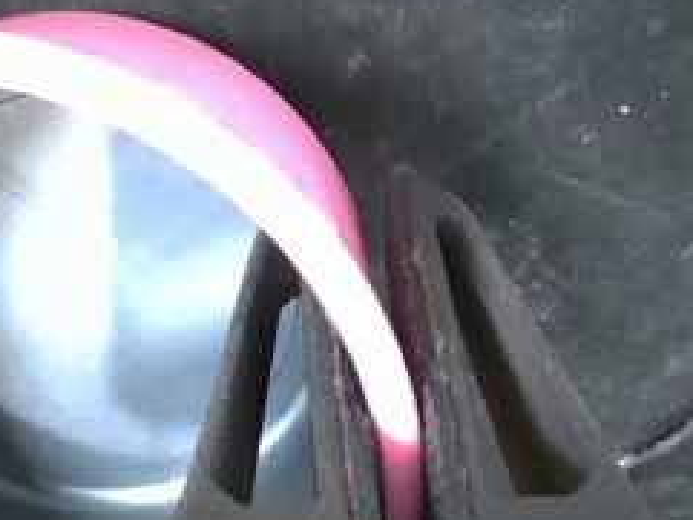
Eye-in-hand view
Roughly how much farther back than point (438, 357) is point (668, 403)?
[A] 3.6 cm
[B] 7.4 cm
[C] 1.7 cm
Answer: B
In three-dimensional space, how far apart are point (691, 274) and point (544, 515)?
[A] 16.2 cm
[B] 8.9 cm
Answer: B
Tell me how far into the scene point (544, 515) sits, measured from the camera.
[A] 0.7 cm
[B] 1.5 cm
[C] 6.4 cm
[D] 3.1 cm
Answer: C
Estimate the true distance between point (455, 314) and point (487, 64).
[A] 6.1 cm
[B] 14.4 cm
[C] 9.4 cm
Answer: A
I need to know: is point (553, 90) over 20 cm from the camera?
[A] No
[B] Yes
Answer: A
Point (455, 314) further away than point (487, 64)?
[A] Yes
[B] No
Answer: B
Find the depth of point (691, 274).
[A] 23.3 cm
[B] 8.7 cm
[C] 14.2 cm
Answer: C
